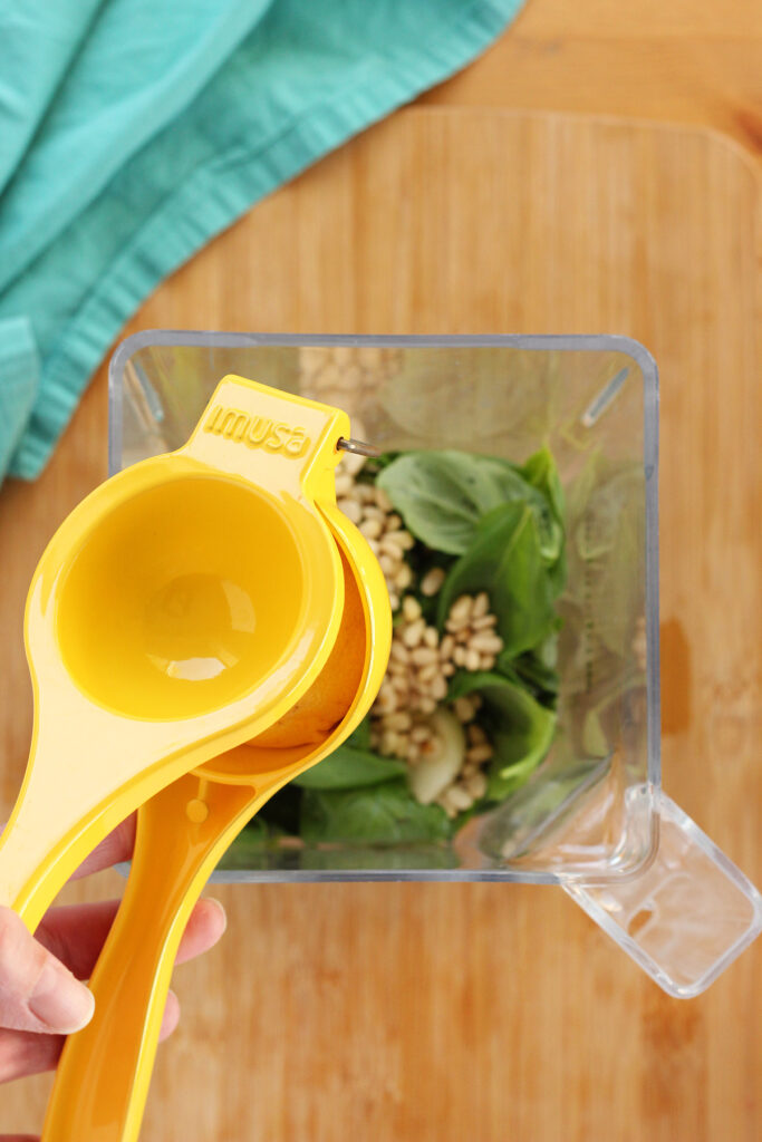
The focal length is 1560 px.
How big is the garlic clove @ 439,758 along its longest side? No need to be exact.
My estimate is 28 millimetres.

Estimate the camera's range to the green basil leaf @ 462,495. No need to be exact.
Estimated at 445 millimetres.

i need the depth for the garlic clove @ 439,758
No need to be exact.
I'd say 448 millimetres.

